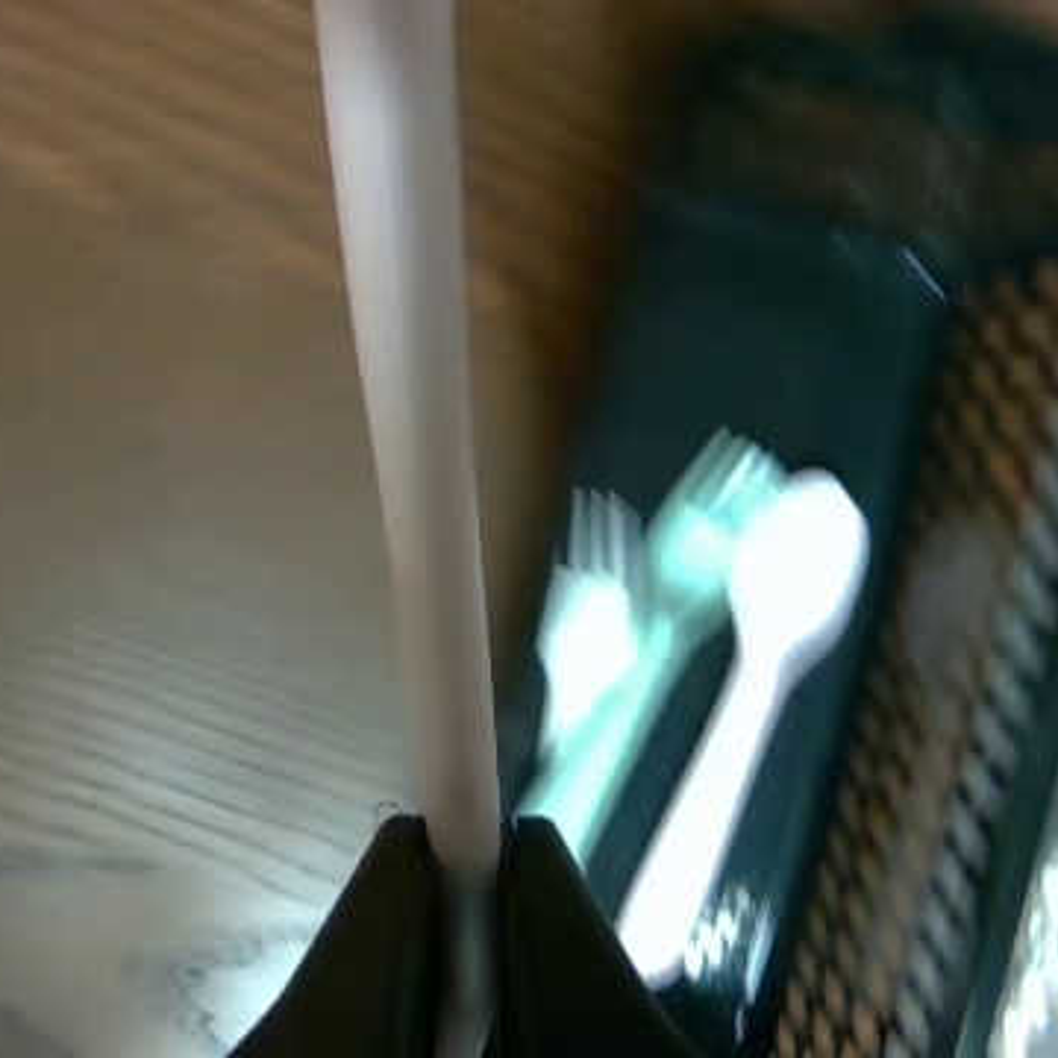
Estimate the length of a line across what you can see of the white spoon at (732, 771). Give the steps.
Physical span ≈ 16.1 cm
Edges: (669, 977), (825, 475)
Apparent span = √((825 − 669)² + (977 − 475)²) = 526 px
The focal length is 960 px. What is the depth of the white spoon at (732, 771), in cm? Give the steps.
Distance from the camera = focal length × physical span / apparent span = 960 × 16.1 / 526 = 29.4 cm
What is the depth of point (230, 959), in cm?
29.2
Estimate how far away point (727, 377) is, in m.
0.281
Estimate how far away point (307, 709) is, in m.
0.287
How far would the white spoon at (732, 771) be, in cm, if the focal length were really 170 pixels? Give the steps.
Distance from the camera = focal length × physical span / apparent span = 170 × 16.1 / 526 = 5.2 cm
